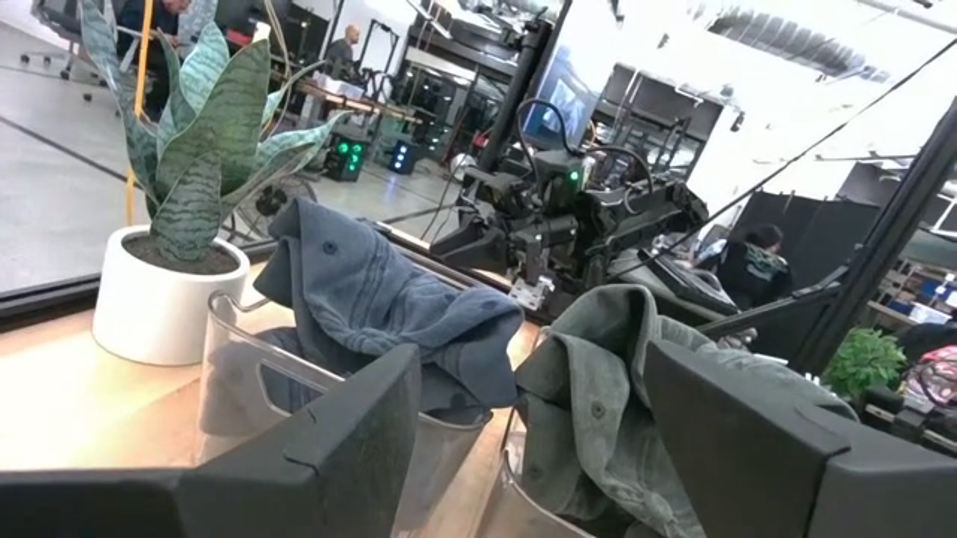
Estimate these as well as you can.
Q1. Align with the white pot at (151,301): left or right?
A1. left

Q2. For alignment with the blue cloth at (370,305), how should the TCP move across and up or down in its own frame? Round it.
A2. left by 8 cm, then down by 7 cm

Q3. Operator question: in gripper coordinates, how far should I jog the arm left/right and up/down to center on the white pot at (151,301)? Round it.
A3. left by 24 cm, then down by 8 cm

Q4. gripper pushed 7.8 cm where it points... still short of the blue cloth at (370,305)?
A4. yes

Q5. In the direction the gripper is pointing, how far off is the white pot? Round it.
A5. roughly 21 cm

